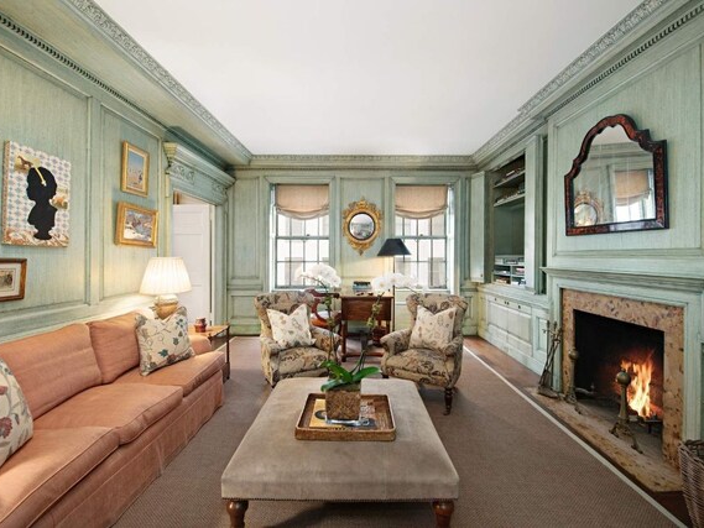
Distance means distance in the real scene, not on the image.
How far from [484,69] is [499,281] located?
120 inches

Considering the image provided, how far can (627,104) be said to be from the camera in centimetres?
263

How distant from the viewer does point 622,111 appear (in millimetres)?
2678

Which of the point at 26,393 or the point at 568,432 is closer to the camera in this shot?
the point at 26,393

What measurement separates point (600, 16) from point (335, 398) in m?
2.93

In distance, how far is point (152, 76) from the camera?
3.01 meters

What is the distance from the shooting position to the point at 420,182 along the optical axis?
5.80 meters

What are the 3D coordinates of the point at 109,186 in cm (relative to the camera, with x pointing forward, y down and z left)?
(318, -68, 210)

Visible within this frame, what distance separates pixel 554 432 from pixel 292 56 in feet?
11.4

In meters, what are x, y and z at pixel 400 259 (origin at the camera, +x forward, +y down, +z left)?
(5.93, -0.08, -0.80)

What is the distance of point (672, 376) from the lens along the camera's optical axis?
2248 millimetres

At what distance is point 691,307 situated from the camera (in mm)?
2100

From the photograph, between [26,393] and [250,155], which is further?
[250,155]

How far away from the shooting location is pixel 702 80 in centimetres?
208

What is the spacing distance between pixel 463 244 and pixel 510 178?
1.35 metres

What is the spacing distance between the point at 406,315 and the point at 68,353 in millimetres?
4415

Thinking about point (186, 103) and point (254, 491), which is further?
point (186, 103)

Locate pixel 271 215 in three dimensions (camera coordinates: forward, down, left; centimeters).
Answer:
(592, -79, 131)

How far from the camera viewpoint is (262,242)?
19.1ft

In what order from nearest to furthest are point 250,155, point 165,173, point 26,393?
point 26,393 < point 165,173 < point 250,155

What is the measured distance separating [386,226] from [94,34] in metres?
4.18

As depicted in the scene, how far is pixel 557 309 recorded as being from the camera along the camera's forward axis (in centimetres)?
344

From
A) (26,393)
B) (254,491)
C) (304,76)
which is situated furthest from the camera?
(304,76)
